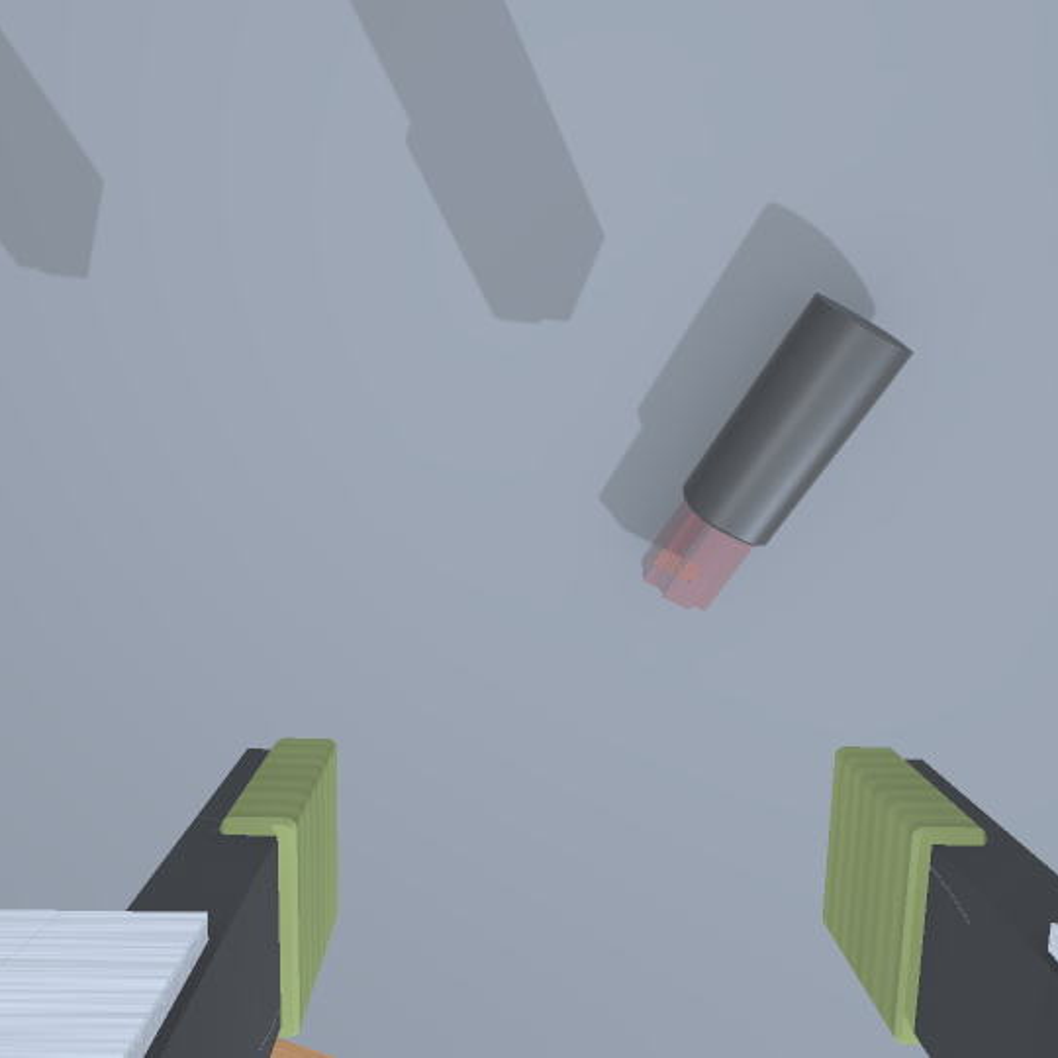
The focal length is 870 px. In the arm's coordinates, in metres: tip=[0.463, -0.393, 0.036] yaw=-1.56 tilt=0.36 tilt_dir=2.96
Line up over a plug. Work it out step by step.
Plug: at (772, 447)
Spot straight below the gripper: (582, 572)
Gap right in the image ≈ 0.025 m
Gap up in the image ≈ 0.031 m
Image right, in the arm's axes = (cos(yaw), sin(yaw)) = (cos(-1.56), sin(-1.56)) = (0.011, -1.000)
Image up, in the arm's axes = (-sin(yaw), cos(yaw)) = (1.000, 0.011)
Move = gap right * image right + gap up * image up = 0.025 * (0.011, -1.000) + 0.031 * (1.000, 0.011) = (0.031, -0.025) m
Goal = tip + move = (0.463, -0.393) + (0.031, -0.025) = (0.494, -0.418) m
Distance to move = sqrt(0.031^2 + (-0.025)^2) = 0.040 m
Already lined up (within 0.02 m)? 0.040 >= 0.02, so no
